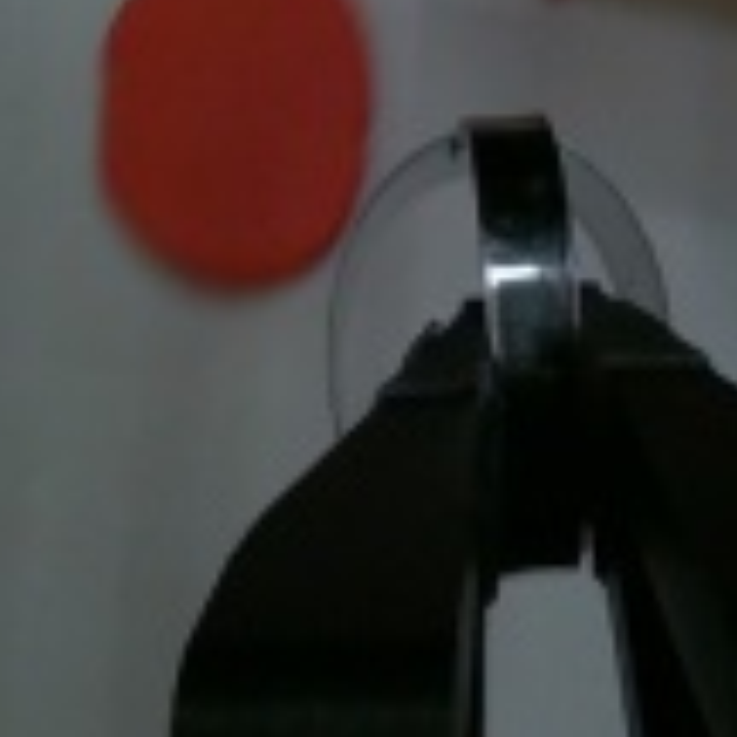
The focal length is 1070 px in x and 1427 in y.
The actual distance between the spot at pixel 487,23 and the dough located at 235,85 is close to 7.1 cm.
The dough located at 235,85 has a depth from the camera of 28.8 cm.
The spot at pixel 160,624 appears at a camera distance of 28.5 cm.
